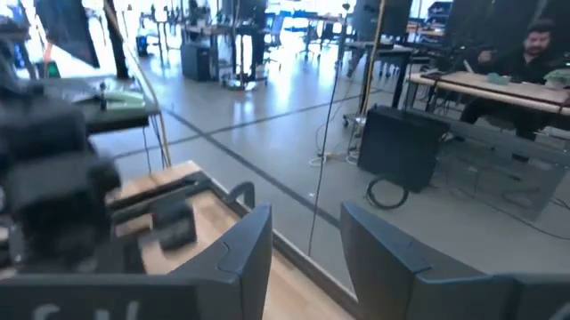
Please estimate how far the point at (362,243) lies from the point at (90,76). Report lengths in feet. Leave out the unit.

4.5

What distance is the point at (134,34) from the camera at? Report lengths in feet. Leave out the unit.

16.8

Tell me how far into the scene the point at (199,163) sits, measured from the camera. Report lengths in feet. Leave out the unit.

8.9

Say which is more distant from the camera: the point at (362,243) or the point at (492,74).

point at (492,74)

What is the distance between the camera and the point at (304,103)? Report lengths in feet. Leave out the unit.

14.3

How much distance separates the camera from the point at (447,105)? Report lengths in feet. Leave out the unit.

9.3

Give me the depth of the point at (90,76). Report lengths in feet. Leave out the unit.

3.8

